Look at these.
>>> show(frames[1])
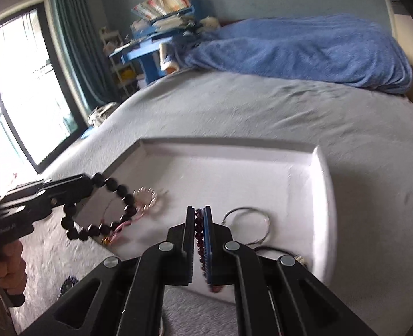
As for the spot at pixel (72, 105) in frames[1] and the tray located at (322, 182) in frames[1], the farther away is the spot at pixel (72, 105) in frames[1].
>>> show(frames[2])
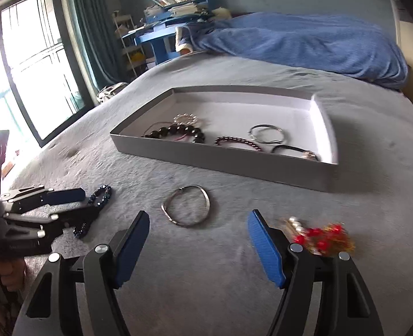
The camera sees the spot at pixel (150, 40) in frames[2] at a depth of 135 cm.
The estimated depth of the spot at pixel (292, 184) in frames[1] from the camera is 20 cm.
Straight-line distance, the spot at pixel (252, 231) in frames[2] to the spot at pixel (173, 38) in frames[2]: 220 cm.
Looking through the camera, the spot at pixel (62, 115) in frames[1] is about 144 cm away.
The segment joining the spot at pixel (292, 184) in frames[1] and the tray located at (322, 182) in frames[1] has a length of 4 cm.
